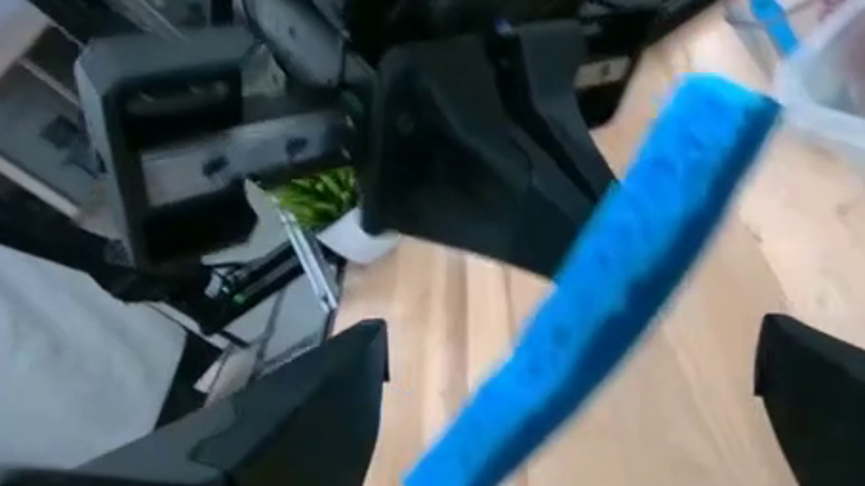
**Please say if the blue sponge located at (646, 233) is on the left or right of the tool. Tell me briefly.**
Right, I think.

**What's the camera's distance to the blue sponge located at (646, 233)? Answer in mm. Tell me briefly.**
The blue sponge located at (646, 233) sits about 97 mm away.

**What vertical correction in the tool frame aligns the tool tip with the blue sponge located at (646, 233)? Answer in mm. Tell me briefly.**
The blue sponge located at (646, 233) is 22 mm up.

